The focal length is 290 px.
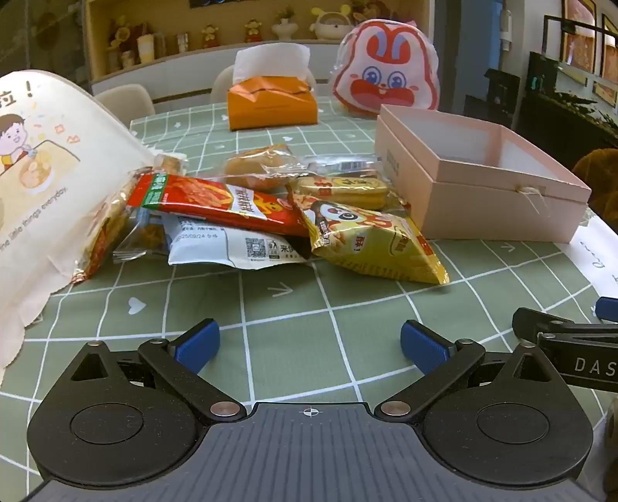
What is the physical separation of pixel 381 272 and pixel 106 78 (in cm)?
151.3

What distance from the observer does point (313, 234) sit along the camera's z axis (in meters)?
0.166

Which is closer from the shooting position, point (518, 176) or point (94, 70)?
point (518, 176)

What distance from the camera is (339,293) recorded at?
0.178 m

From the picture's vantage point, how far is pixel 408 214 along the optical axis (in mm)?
245

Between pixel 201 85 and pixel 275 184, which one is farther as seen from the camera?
pixel 201 85

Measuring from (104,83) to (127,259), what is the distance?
137.3cm

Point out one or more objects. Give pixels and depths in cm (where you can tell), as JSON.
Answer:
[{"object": "white packet", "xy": [240, 247], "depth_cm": 17.1}, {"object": "yellow packet", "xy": [371, 239], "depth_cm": 16.8}, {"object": "orange tissue pack", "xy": [270, 102], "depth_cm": 43.3}, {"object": "bench", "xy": [294, 332], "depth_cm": 15.6}, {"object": "cream bag", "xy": [43, 185]}, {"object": "snacks", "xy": [263, 209], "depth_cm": 20.1}]

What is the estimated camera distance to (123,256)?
19.1 cm

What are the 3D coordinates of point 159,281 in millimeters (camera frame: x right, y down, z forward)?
(-106, 19, 185)

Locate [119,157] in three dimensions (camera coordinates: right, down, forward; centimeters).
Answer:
(-21.7, -11.3, 26.6)

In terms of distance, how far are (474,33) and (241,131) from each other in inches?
123.42

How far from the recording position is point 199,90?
1.095 meters

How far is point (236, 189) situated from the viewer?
8.42 inches

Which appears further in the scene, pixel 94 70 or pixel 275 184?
pixel 94 70

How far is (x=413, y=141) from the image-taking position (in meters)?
0.225

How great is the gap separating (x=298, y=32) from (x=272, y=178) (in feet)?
4.718

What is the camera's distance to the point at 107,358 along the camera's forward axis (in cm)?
7.1
